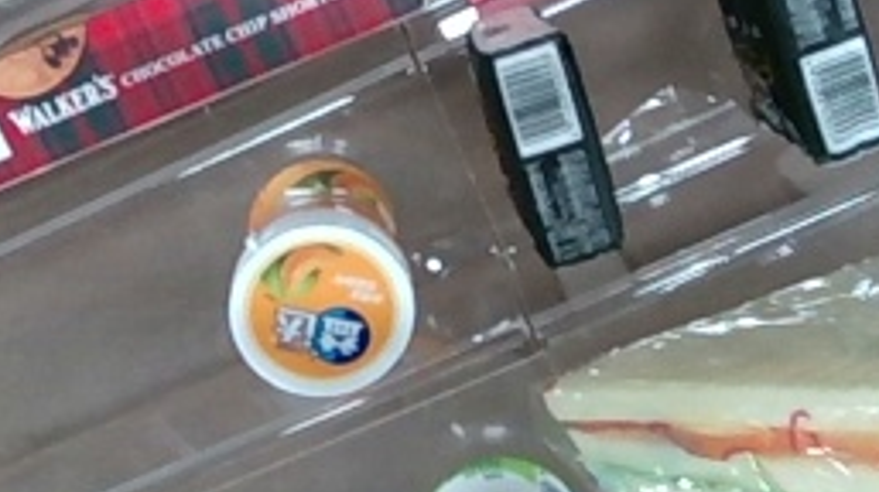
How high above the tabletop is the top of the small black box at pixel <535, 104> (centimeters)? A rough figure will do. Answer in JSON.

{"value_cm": 14}

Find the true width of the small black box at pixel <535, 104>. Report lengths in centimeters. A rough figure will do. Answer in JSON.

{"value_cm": 3}

